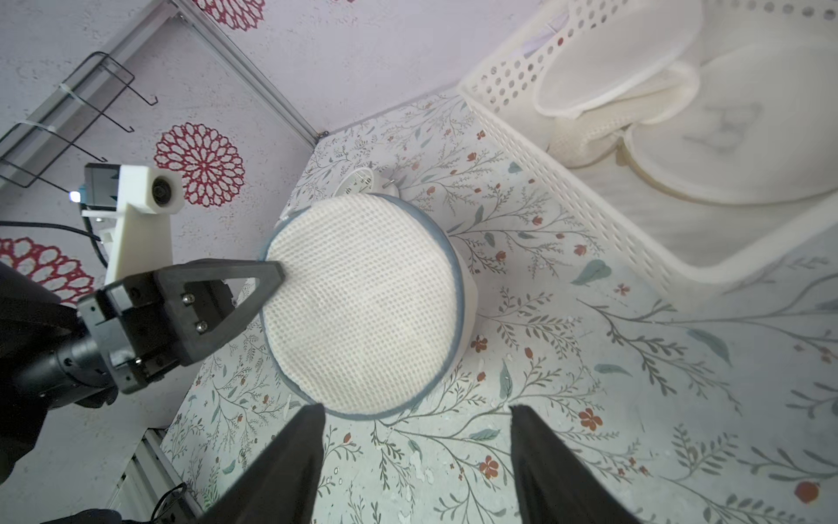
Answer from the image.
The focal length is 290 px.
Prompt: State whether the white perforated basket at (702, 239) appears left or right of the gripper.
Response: Looks like right.

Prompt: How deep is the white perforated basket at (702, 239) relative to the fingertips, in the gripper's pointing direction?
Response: Approx. 15.3 cm.

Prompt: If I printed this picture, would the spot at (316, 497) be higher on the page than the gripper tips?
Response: No.

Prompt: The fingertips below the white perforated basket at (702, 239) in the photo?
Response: Yes.

